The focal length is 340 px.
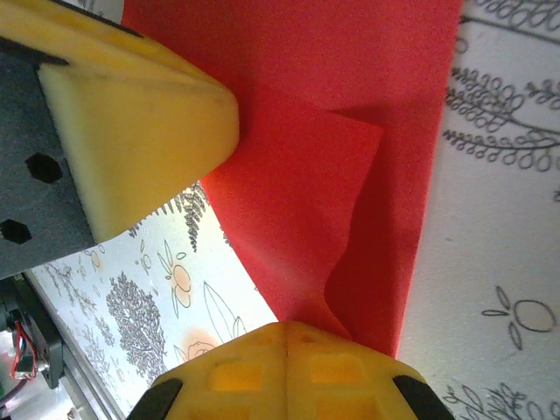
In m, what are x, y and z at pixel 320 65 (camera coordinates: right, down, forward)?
(0.008, -0.029, 0.068)

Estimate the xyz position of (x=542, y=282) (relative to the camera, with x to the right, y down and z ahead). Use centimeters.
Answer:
(4.2, 1.2, 5.4)

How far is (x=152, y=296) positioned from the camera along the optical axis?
0.145 meters

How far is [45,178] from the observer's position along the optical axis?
0.198 feet

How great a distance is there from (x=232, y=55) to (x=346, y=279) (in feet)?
0.195

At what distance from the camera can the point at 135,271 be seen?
151 millimetres

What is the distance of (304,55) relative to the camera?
7.0cm

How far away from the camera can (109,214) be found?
6.7 centimetres

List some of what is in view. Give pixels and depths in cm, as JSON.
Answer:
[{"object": "sheet", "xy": [350, 175], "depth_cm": 6.9}]

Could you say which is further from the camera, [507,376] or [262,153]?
[262,153]

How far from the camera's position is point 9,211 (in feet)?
0.205

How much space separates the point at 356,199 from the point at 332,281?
0.068 feet

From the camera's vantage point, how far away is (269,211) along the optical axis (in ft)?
0.279

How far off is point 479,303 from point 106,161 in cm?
7.2

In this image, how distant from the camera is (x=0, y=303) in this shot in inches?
11.57

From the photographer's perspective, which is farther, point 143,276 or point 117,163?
point 143,276

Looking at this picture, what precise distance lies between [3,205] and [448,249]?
0.082 m

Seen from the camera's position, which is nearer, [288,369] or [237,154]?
[288,369]
